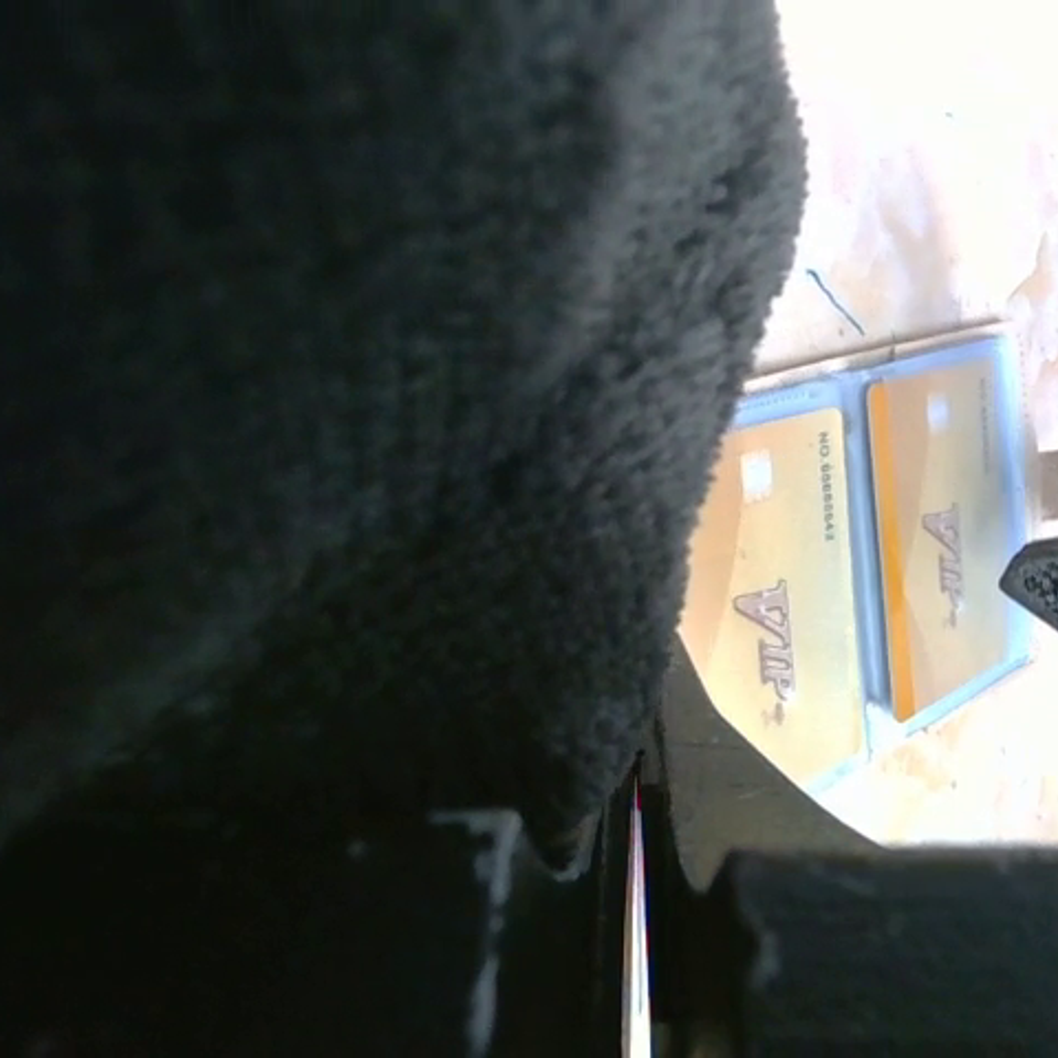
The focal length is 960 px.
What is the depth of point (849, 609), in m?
0.228
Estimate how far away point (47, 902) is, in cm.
3.2
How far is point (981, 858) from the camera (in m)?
0.034
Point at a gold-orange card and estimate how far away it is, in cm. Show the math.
Position in the image: (944, 479)
Edges: (935, 369), (960, 688)
Size in pixels = √((960 − 935)² + (688 − 369)²) = 320 px
Actual size ≈ 8.9 cm
Distance = focal length × actual size ÷ size in pixels = 960 × 8.9 ÷ 320 = 26.7 cm
